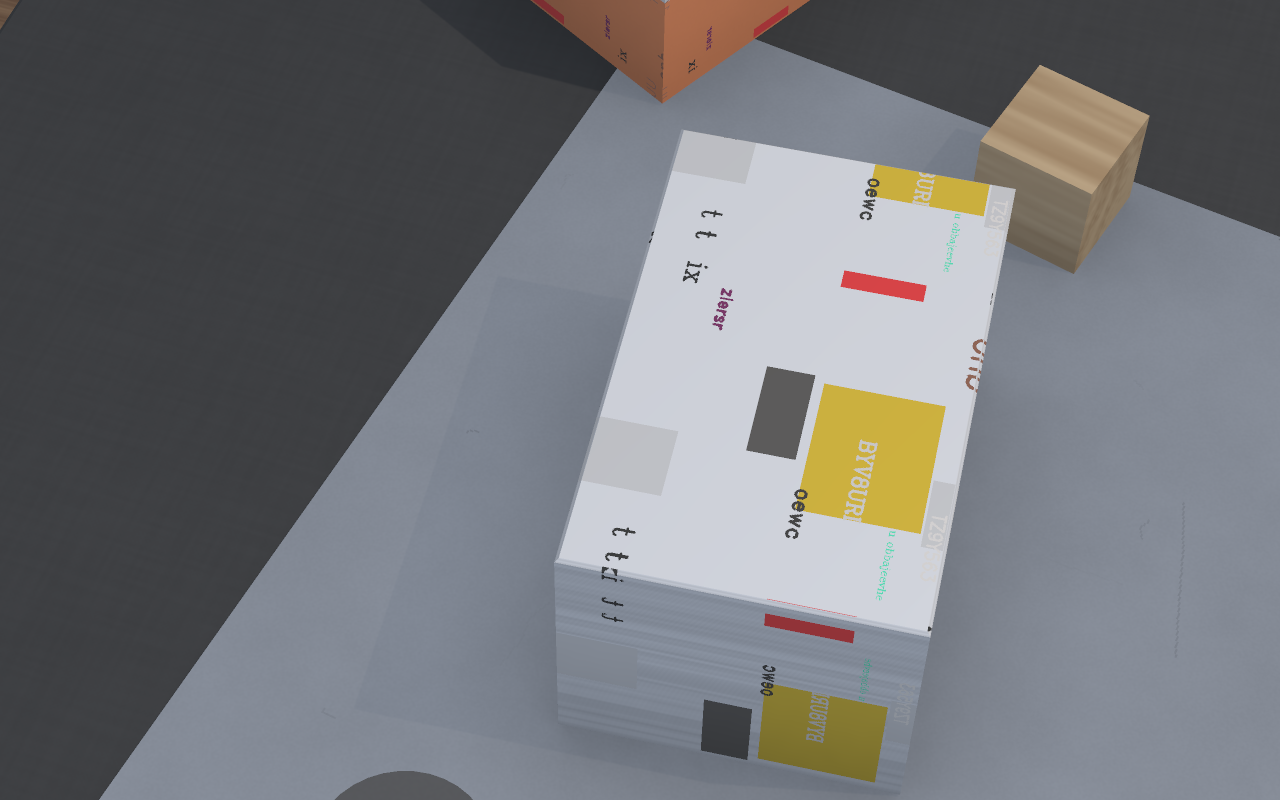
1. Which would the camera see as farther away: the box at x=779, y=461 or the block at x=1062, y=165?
Probably the block.
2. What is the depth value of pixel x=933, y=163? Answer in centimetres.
About 69.4 centimetres from the camera.
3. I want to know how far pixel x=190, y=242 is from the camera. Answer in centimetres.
The camera is 67.6 centimetres from pixel x=190, y=242.
